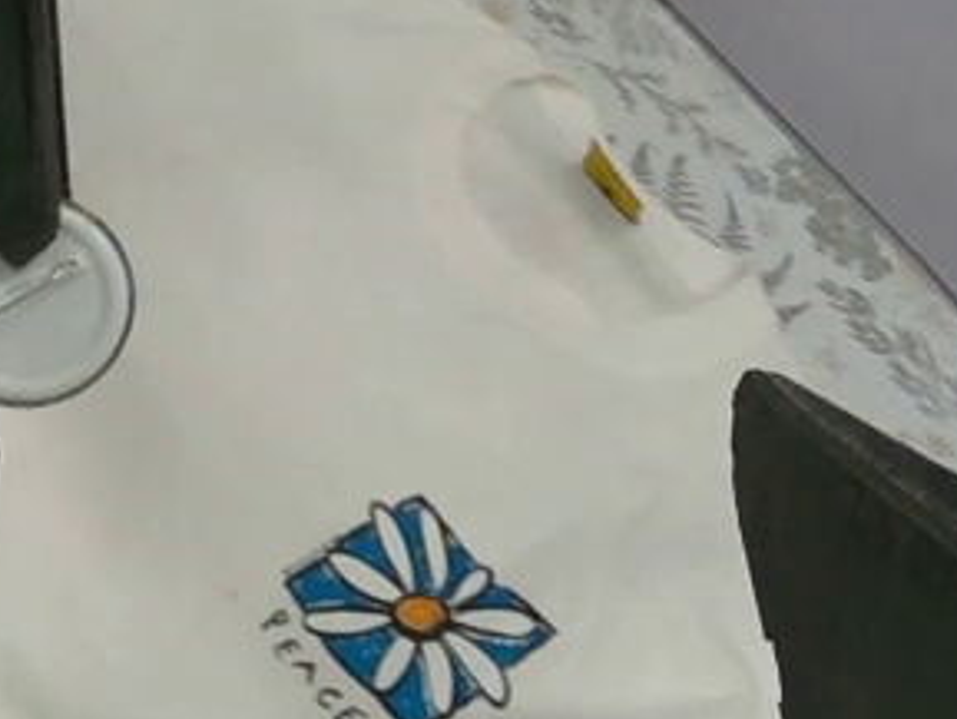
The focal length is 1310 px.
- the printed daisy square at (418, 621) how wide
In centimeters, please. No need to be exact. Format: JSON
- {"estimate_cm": 8}
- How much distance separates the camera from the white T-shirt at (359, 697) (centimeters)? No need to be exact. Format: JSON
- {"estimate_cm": 45}
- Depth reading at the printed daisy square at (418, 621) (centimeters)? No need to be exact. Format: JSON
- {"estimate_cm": 47}
